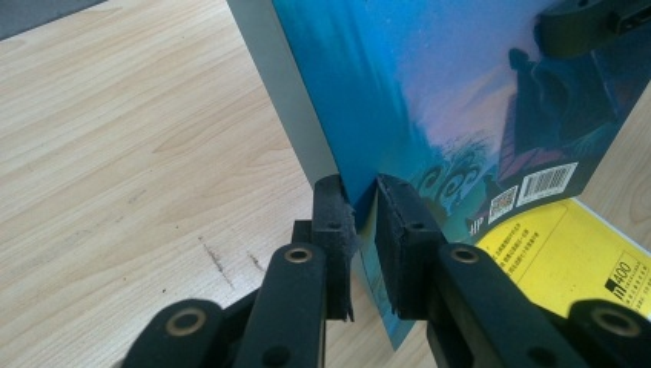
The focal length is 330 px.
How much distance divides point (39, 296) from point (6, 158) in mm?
113

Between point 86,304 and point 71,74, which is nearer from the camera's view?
point 86,304

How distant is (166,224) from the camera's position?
231 millimetres

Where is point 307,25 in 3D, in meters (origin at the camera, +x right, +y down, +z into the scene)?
(-0.004, -0.035, 0.073)

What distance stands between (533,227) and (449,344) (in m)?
0.21

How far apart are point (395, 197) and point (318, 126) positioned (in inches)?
1.10

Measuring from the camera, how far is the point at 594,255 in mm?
238

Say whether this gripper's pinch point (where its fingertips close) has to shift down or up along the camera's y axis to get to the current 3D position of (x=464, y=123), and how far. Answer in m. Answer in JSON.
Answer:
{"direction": "up", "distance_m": 0.031}

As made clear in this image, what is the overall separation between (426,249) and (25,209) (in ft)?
0.91

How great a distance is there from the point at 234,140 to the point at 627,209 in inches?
12.70

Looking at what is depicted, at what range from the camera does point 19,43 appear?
292 mm

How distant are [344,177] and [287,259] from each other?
0.04 m

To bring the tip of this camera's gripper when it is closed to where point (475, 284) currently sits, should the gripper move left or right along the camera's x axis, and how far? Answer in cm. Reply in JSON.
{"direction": "right", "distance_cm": 1.7}

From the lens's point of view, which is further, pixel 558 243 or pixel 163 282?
pixel 558 243

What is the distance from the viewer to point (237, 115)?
0.908 feet

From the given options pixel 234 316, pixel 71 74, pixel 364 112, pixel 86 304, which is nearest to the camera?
pixel 234 316

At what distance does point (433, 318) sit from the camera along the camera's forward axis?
0.07 metres

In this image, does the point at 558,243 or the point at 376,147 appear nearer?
the point at 376,147

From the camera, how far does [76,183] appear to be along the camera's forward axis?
9.43 inches

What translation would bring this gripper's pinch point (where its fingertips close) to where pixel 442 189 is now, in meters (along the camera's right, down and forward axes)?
(0.046, -0.005, 0.046)

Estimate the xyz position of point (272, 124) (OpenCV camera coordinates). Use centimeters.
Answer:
(-4.4, -4.9, 27.6)

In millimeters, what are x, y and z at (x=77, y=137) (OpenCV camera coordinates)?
(-193, -37, 256)

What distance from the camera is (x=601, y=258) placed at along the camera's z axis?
237 mm

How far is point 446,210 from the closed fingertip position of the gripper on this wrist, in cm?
8.0

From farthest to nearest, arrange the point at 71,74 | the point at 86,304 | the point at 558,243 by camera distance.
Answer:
1. the point at 71,74
2. the point at 558,243
3. the point at 86,304

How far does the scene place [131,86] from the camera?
28.2cm

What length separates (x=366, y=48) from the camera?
0.270 feet
